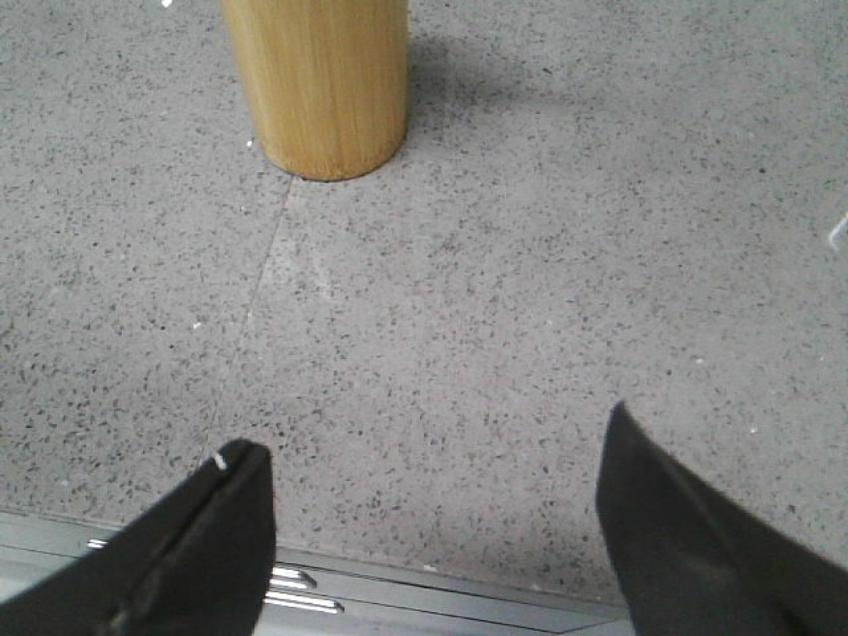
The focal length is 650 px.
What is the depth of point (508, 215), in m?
0.322
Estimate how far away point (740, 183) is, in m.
0.334
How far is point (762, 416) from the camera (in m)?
0.272
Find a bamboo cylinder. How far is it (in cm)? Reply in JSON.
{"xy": [322, 62], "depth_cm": 27.1}
